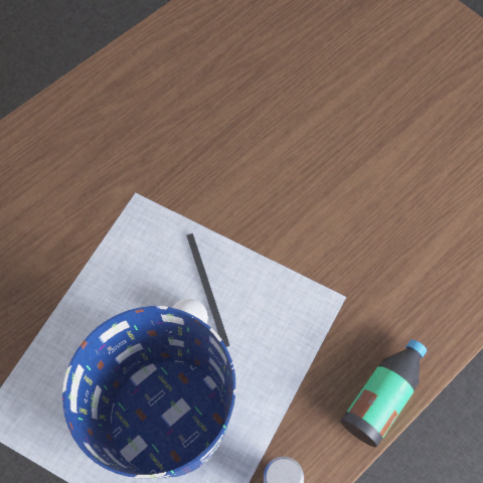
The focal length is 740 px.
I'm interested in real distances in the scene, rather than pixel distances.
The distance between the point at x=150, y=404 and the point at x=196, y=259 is 248 millimeters.
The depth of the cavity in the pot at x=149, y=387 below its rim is 190 millimeters.
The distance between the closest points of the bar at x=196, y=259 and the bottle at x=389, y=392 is 210 millimeters.
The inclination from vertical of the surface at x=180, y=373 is 90°.
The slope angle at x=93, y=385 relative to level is 83°.
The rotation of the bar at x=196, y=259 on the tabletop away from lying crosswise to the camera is 72°.
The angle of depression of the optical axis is 66°.
